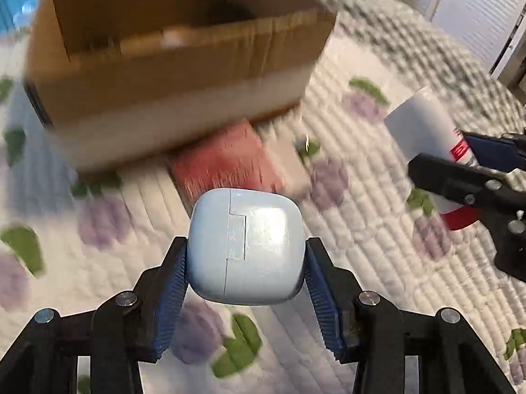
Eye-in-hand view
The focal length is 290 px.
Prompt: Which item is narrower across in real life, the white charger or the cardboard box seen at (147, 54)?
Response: the white charger

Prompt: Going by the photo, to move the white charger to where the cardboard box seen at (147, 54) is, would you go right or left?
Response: left

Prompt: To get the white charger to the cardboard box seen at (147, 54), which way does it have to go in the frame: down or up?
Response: up

